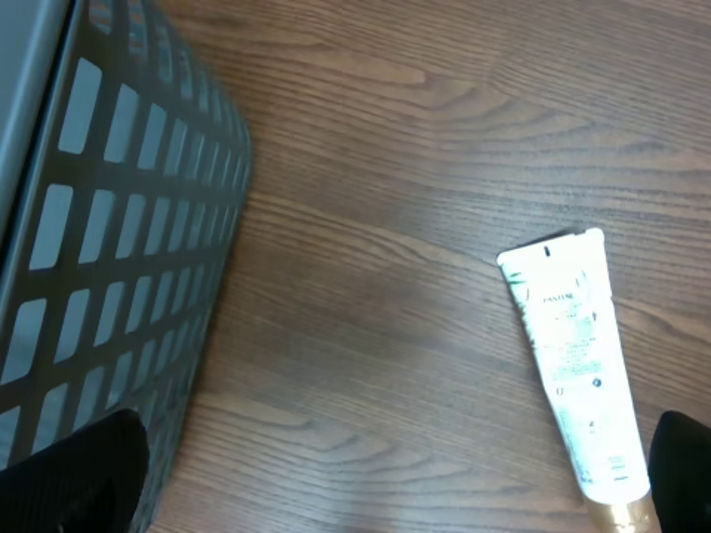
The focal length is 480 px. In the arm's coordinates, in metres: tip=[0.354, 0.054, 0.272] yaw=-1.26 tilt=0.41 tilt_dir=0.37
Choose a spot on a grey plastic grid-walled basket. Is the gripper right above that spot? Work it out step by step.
Grey plastic grid-walled basket: at (123, 209)
Going straight down, the gripper lands at: (399, 296)
Offset right in the image ≈ -0.102 m
Offset up in the image ≈ 0.052 m
Image right, in the arm's axes = (cos(yaw), sin(yaw)) = (cos(-1.26), sin(-1.26)) = (0.306, -0.952)
Image up, in the arm's axes = (-sin(yaw), cos(yaw)) = (0.952, 0.306)
Move = offset right · image right + offset up · image up = -0.102 · (0.306, -0.952) + 0.052 · (0.952, 0.306) = (0.018, 0.113) m
Goal = tip + move = (0.354, 0.054) + (0.018, 0.113) = (0.372, 0.167) m
Length of the move = √(0.018² + 0.113²) = 0.114 m
Lined up (within 0.02 m)? 0.114 ≥ 0.02, so no
